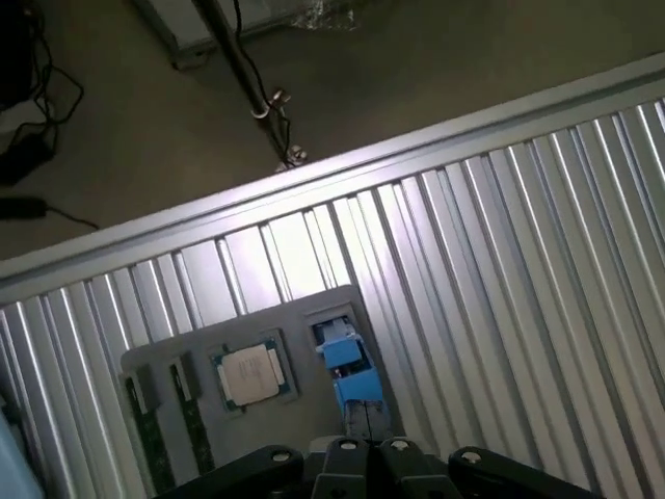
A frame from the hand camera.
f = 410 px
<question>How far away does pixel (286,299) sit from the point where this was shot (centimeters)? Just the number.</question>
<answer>34.7</answer>
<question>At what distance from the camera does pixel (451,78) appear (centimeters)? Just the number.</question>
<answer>118.2</answer>
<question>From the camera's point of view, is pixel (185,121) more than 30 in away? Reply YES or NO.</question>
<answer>YES</answer>
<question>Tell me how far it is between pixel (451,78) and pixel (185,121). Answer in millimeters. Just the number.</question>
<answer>785</answer>
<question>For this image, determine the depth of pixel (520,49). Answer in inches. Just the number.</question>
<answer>46.9</answer>
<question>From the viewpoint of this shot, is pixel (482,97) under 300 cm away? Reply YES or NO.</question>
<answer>YES</answer>
